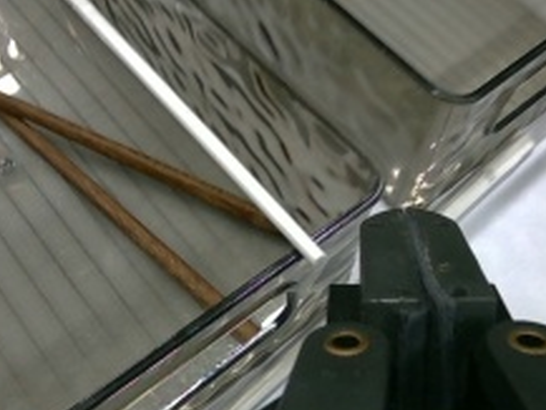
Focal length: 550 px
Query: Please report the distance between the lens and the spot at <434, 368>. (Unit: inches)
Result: It's roughly 3.1 in from the lens.
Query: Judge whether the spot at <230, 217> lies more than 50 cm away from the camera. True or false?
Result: False
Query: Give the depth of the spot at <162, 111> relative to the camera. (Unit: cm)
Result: It's roughly 25.0 cm from the lens.
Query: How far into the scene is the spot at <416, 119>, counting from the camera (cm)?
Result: I'd say 17.6 cm.
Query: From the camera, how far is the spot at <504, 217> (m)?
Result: Roughly 0.224 m from the viewpoint.
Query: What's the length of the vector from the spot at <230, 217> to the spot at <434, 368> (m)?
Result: 0.152 m or so.
